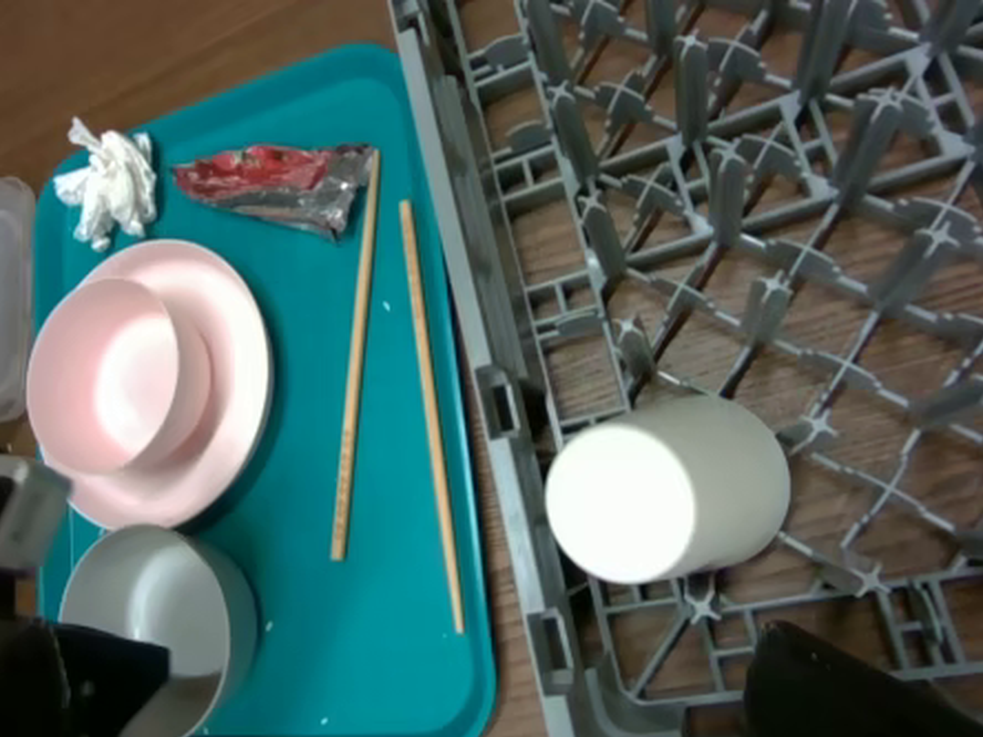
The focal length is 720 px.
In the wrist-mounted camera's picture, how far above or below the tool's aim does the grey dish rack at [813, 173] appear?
up by 2.8cm
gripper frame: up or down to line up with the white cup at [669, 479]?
down
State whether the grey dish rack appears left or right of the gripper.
right
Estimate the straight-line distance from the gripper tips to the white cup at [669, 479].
16.9cm
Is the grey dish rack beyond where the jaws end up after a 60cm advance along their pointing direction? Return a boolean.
false
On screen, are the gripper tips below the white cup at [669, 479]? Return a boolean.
true
